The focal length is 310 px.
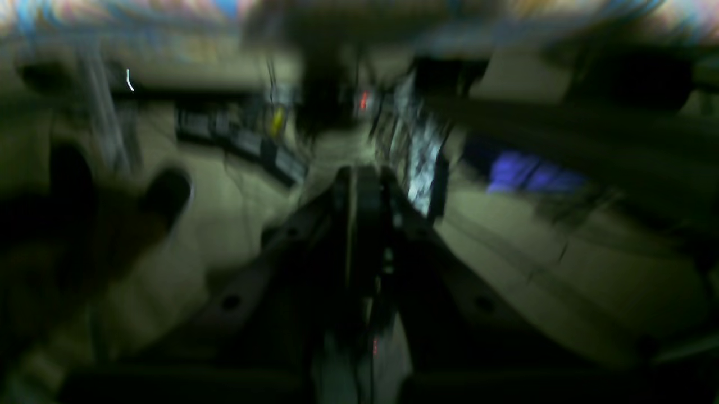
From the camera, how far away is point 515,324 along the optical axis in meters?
0.058

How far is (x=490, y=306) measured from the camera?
6.2 cm
